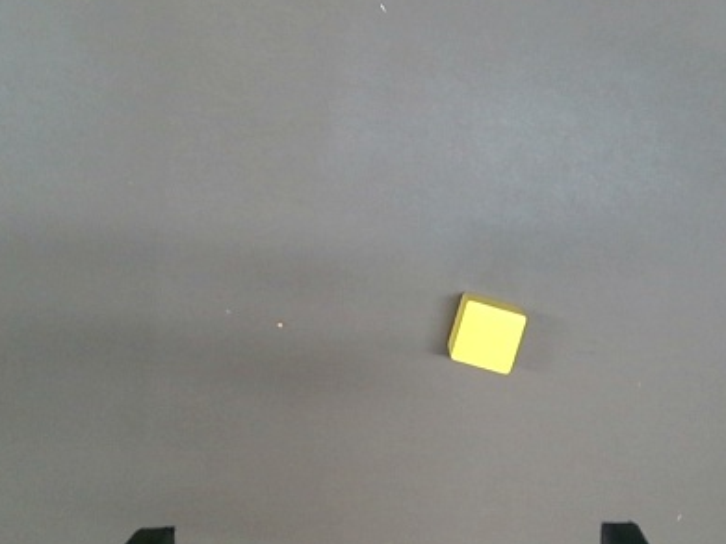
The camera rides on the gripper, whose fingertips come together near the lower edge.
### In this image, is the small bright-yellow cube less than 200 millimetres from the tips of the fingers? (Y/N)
N

